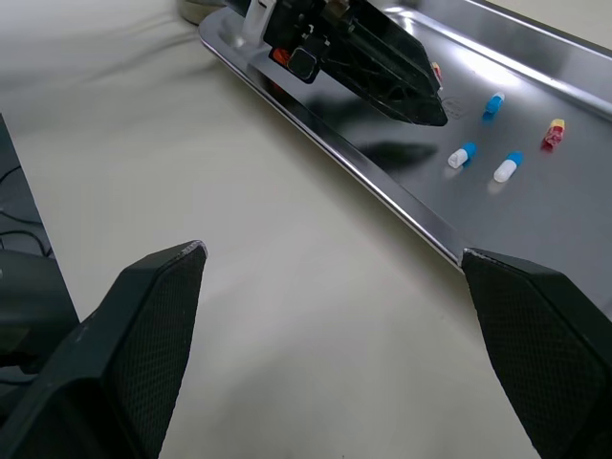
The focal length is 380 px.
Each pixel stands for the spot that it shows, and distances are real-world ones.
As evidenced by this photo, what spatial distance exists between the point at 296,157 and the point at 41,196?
125mm

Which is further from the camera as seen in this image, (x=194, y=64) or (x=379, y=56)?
(x=194, y=64)

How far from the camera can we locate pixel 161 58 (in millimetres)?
261

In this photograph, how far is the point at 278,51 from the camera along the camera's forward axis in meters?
0.200

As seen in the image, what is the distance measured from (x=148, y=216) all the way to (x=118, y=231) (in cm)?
1.4

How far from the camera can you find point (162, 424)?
2.78 inches

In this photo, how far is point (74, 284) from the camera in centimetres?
14.6

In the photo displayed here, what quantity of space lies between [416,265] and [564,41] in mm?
213

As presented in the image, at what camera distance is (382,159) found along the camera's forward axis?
0.195 meters

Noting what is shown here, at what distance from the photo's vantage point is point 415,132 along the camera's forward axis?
0.211 m

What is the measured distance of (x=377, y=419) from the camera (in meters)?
0.115

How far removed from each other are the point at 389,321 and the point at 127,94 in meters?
0.209

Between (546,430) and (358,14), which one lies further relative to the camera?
(358,14)

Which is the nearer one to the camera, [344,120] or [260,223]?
[260,223]

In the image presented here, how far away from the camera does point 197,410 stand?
0.374 ft

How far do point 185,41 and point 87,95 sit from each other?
0.088 m

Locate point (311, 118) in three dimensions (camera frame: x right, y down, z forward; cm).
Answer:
(0.3, -5.7, 18.5)

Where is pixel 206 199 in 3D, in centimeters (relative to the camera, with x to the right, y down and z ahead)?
(-4.6, -1.6, 17.5)

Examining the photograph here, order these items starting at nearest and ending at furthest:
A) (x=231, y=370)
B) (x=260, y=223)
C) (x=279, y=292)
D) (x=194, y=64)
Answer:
(x=231, y=370)
(x=279, y=292)
(x=260, y=223)
(x=194, y=64)

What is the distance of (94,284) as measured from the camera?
0.477 ft

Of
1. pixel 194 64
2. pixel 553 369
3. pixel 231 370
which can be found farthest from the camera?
pixel 194 64

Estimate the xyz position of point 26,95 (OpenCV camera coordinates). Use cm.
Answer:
(-17.5, -8.7, 23.2)

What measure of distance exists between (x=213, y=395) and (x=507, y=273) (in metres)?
0.093
